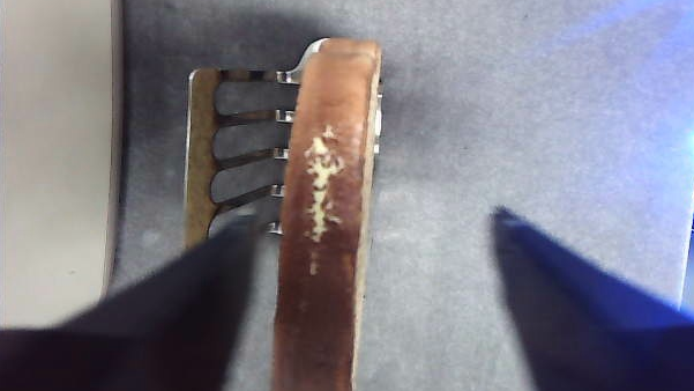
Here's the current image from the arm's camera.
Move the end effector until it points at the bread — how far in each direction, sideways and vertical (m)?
Left: 0.011 m; up: 0.014 m
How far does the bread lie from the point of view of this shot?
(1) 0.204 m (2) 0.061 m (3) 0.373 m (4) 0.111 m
(4) 0.111 m
